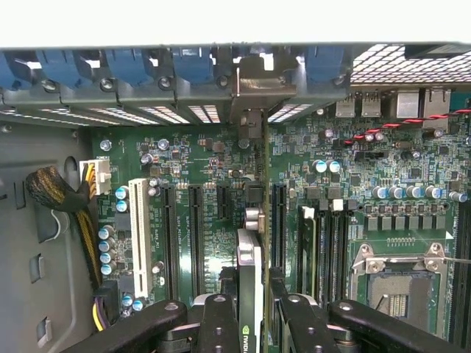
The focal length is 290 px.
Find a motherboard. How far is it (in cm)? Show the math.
Location: (366, 196)
Opposite edges: (98, 223), (456, 226)
Size in pixels = sqrt((456 - 98)**2 + (226 - 223)**2) = 358 px
Physical size ~ 27.5 cm
Depth = focal length * physical size / size in pixels = 290 * 27.5 / 358 = 22.3 cm
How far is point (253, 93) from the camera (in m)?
0.102
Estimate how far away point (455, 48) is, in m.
0.076
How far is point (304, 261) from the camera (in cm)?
22.0
